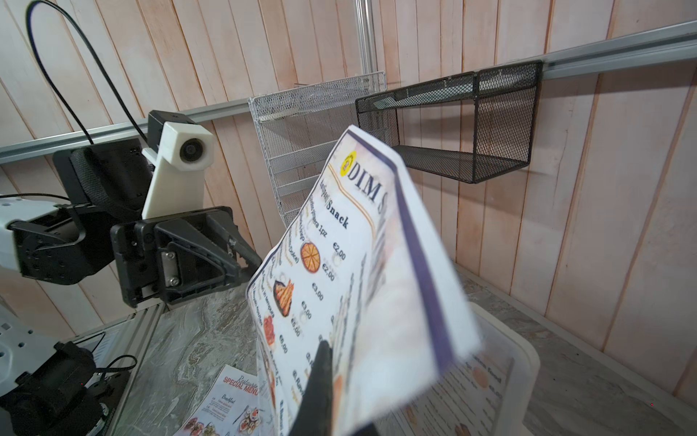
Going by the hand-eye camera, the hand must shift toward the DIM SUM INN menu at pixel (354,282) up.
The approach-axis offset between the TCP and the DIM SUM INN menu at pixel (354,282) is 20 millimeters.
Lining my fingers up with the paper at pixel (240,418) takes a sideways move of 25 millimeters to the left.
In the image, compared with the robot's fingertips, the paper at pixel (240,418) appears lower.
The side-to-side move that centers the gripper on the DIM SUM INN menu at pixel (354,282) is 8 millimeters to the right.
